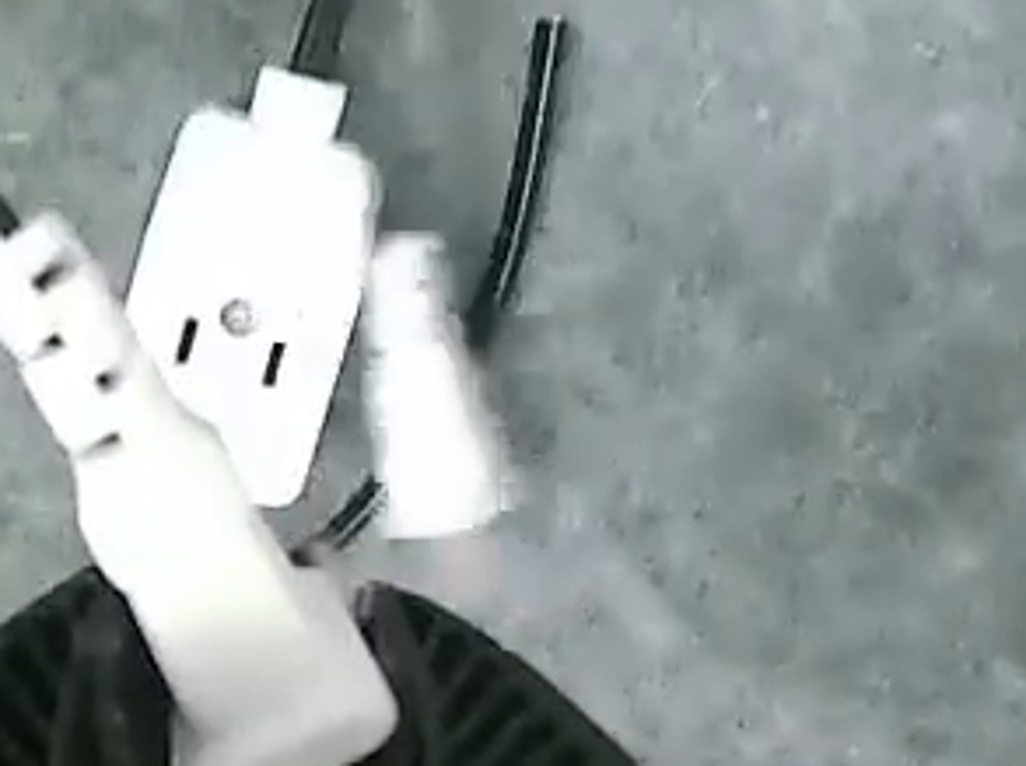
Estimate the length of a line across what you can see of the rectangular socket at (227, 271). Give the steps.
True span ≈ 2.9 cm
Edges: (142, 246), (353, 310)
Span in pixels = √((353 - 142)² + (310 - 246)²) = 220 px
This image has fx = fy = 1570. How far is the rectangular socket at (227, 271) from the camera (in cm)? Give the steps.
Depth = focal length · true span / span in pixels = 1570 · 2.9 / 220 = 20.7 cm
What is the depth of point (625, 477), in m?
0.238
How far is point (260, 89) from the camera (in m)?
0.207
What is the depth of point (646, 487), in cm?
23.9
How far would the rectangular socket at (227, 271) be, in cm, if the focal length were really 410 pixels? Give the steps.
Depth = focal length · true span / span in pixels = 410 · 2.9 / 220 = 5.4 cm
